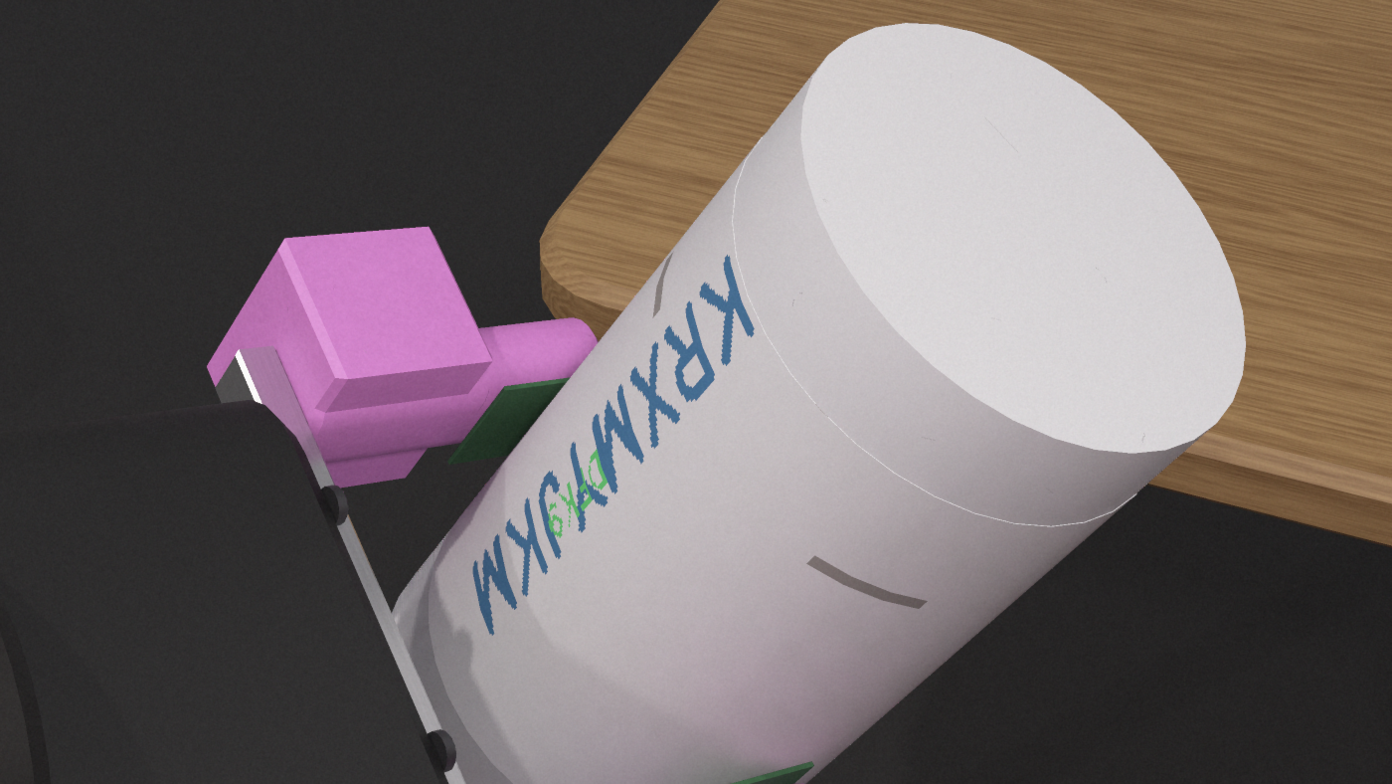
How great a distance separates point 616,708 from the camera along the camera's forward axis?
1.001 feet

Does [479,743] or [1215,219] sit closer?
[479,743]

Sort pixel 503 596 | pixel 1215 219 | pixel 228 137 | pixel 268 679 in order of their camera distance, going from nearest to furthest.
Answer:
pixel 268 679 → pixel 503 596 → pixel 1215 219 → pixel 228 137

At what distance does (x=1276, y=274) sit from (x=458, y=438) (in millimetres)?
642

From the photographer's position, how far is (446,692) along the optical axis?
0.33 metres

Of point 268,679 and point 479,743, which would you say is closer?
point 268,679

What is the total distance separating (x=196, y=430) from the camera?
29.4 cm

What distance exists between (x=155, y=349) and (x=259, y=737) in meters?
1.39

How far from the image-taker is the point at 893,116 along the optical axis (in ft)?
0.90

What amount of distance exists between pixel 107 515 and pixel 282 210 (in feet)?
4.90

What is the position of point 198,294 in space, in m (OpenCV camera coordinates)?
(-0.337, -0.066, 1.672)

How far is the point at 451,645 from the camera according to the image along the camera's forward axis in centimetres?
32.4

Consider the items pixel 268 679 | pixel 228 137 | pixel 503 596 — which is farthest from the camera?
pixel 228 137

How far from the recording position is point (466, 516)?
332mm

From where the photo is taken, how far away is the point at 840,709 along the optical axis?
302mm

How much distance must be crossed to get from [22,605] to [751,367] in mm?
83

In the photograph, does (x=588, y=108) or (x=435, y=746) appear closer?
(x=435, y=746)

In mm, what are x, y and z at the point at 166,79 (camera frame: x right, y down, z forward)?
(-404, -239, 1883)

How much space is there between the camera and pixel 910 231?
266 millimetres

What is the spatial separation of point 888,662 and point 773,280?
0.05m

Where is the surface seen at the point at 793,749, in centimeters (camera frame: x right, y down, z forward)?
(1.2, 4.5, 30.9)

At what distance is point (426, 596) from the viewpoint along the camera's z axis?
334 mm

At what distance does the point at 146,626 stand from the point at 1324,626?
4.069 ft
